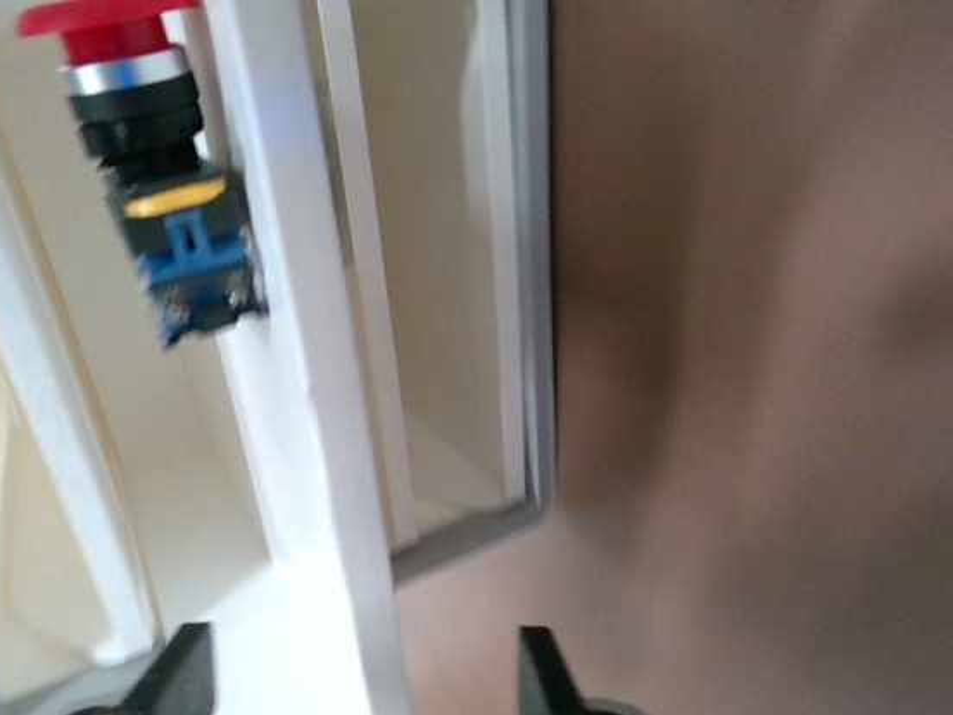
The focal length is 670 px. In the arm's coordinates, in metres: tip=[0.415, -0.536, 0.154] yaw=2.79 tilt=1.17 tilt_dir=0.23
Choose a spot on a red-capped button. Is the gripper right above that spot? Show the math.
Red-capped button: at (99, 30)
Going straight down, the gripper lands at: (800, 471)
Error right in the picture ≈ -0.109 m
Error up in the picture ≈ 0.132 m
Picture right, in the arm's axes = (cos(yaw), sin(yaw)) = (cos(2.79), sin(2.79)) = (-0.939, 0.344)
Picture up, in the arm's axes = (-sin(yaw), cos(yaw)) = (-0.344, -0.939)
Move = error right * picture right + error up * picture up = -0.109 * (-0.939, 0.344) + 0.132 * (-0.344, -0.939) = (0.057, -0.161) m
New position = tip + move = (0.415, -0.536) + (0.057, -0.161) = (0.472, -0.697) m
Distance to move = sqrt(0.057^2 + (-0.161)^2) = 0.171 m
Lined up (within 0.02 m)? 0.171 >= 0.02, so no
